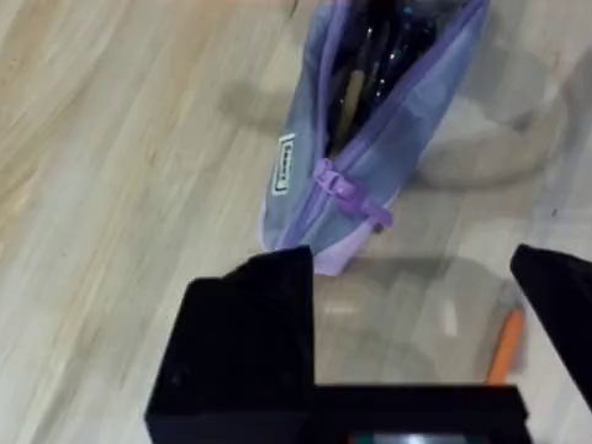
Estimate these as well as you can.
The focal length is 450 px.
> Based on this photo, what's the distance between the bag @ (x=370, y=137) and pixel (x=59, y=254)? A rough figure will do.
26 cm
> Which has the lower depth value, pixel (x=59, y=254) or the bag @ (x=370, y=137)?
The bag @ (x=370, y=137)
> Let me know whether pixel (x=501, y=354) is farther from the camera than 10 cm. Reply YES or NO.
YES
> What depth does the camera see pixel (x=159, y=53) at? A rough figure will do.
38 cm
